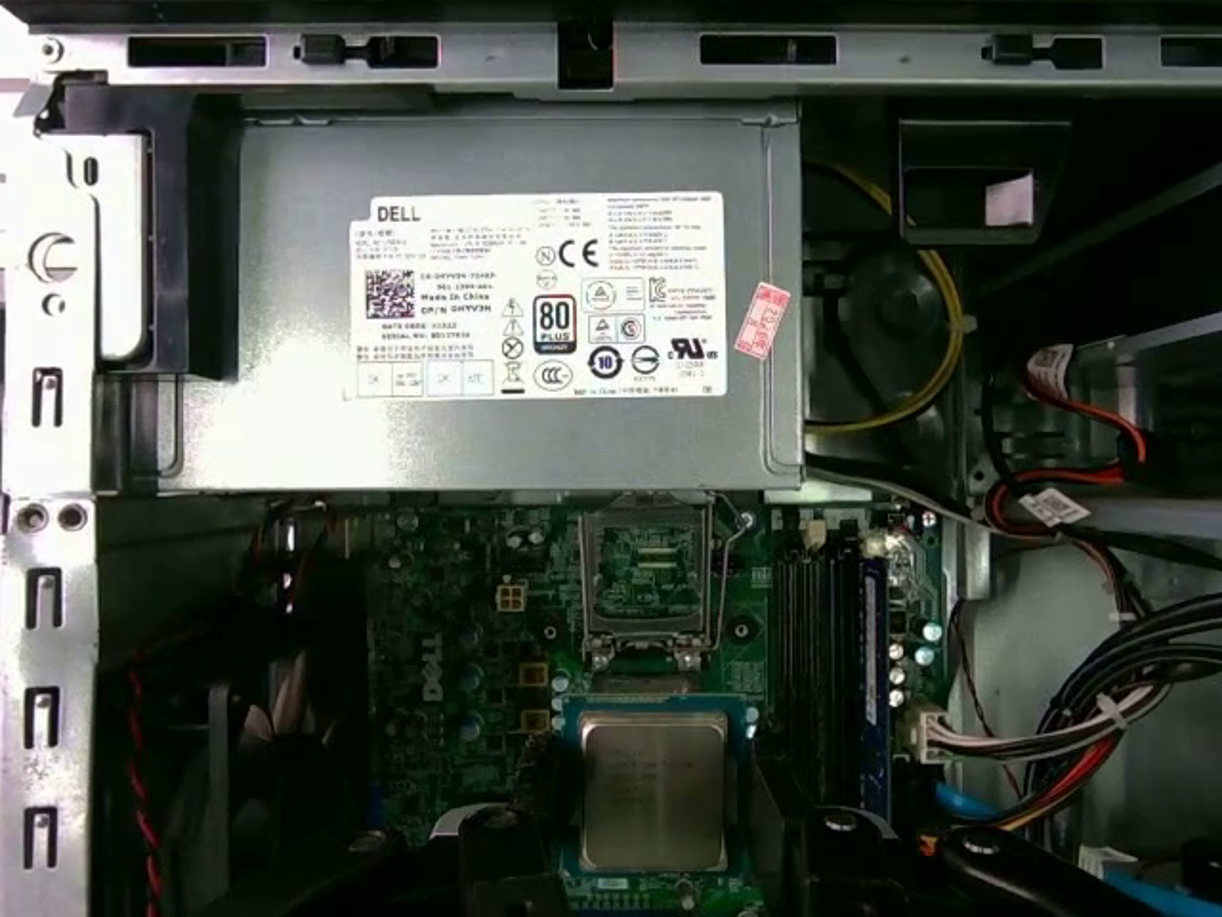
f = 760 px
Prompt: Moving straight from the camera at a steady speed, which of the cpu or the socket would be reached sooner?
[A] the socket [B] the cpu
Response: [B]

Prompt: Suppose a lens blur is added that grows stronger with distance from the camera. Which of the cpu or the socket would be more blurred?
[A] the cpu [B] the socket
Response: [B]

